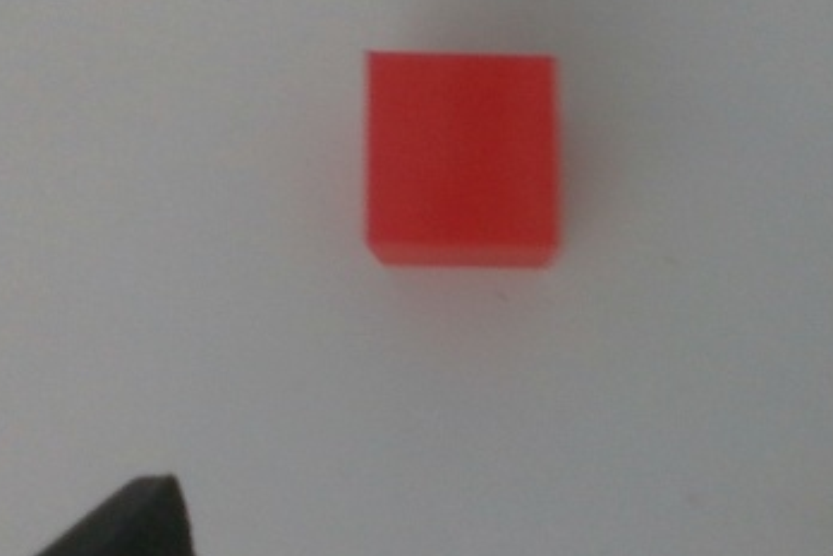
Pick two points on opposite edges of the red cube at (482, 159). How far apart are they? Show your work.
Physical size ≈ 5.0 cm
Edges: (365, 159), (558, 159)
Size in the image = 558 − 365 = 193 px
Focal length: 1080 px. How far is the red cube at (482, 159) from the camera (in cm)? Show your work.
Distance = focal length × physical size / size in the image = 1080 × 5.0 / 193 = 28.0 cm
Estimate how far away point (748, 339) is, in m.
0.329
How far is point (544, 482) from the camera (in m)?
0.320
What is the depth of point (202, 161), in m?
0.332
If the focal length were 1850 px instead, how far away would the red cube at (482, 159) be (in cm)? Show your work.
Distance = focal length × physical size / size in the image = 1850 × 5.0 / 193 = 47.9 cm
